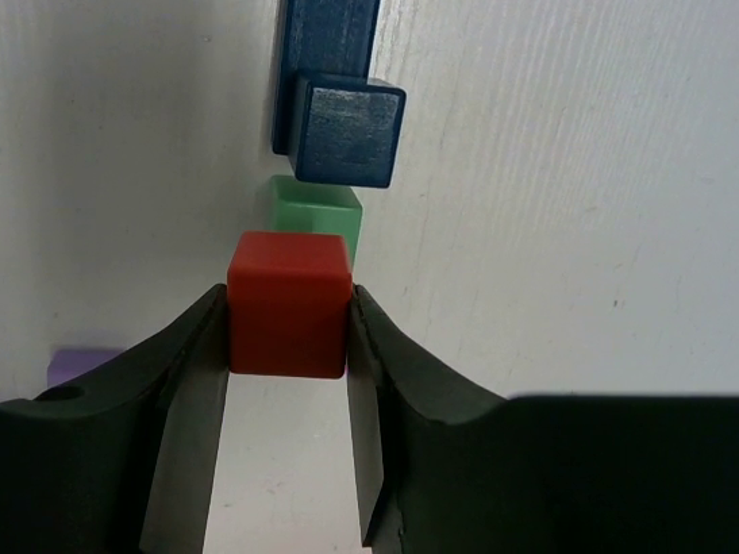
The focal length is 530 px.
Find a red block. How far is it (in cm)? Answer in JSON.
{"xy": [289, 280], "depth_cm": 12.9}
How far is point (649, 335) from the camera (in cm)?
25.4
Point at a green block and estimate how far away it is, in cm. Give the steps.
Position in the image: (310, 208)
Edge pixels: (271, 211), (360, 227)
Size in pixels = sqrt((360 - 271)^2 + (227 - 211)^2) = 90 px
Actual size ≈ 3.1 cm
Depth = focal length * actual size / size in pixels = 530 * 3.1 / 90 = 18.3 cm
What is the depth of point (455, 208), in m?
0.21
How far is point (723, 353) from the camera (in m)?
0.26
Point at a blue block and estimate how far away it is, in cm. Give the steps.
Position in the image: (331, 7)
Edge pixels: (281, 59), (368, 71)
Size in pixels = sqrt((368 - 281)^2 + (71 - 59)^2) = 88 px
Actual size ≈ 2.9 cm
Depth = focal length * actual size / size in pixels = 530 * 2.9 / 88 = 17.5 cm
